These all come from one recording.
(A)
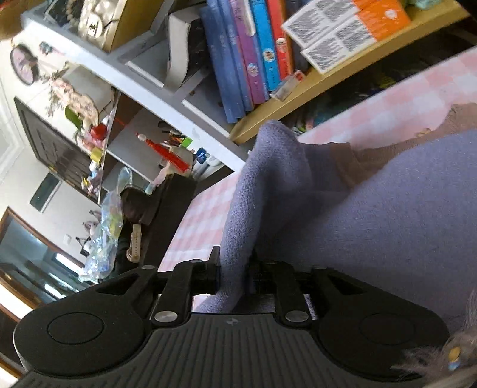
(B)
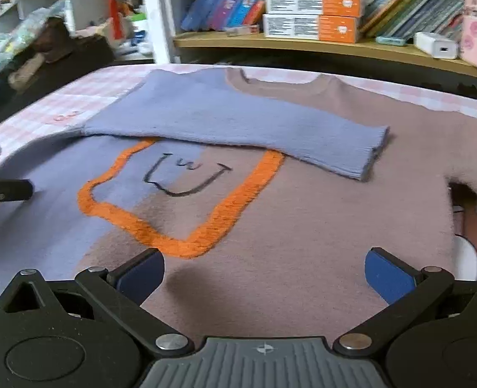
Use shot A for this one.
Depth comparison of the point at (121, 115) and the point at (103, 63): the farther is the point at (121, 115).
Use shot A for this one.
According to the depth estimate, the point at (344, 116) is 0.21 m from the camera.
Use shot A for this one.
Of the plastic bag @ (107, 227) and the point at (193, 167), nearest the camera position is the plastic bag @ (107, 227).
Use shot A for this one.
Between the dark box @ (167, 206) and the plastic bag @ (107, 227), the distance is 0.15 m.
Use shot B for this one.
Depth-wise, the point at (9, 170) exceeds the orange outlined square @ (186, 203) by 0.05 m.
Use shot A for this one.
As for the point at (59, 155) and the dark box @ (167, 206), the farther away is the point at (59, 155).
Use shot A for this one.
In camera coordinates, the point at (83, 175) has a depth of 1.64 m.
